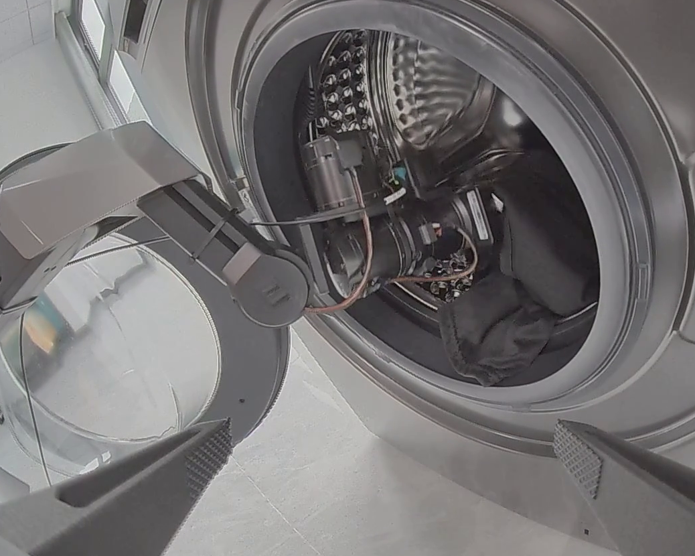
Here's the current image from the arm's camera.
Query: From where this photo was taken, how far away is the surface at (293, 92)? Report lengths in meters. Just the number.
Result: 0.255
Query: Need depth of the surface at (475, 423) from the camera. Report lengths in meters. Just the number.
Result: 0.316
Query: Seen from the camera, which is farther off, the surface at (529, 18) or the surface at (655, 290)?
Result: surface at (655, 290)
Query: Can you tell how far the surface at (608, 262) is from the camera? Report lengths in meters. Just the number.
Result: 0.125
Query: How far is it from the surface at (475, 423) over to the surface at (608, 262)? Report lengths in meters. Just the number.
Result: 0.243
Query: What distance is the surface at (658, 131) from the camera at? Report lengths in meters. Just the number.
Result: 0.084
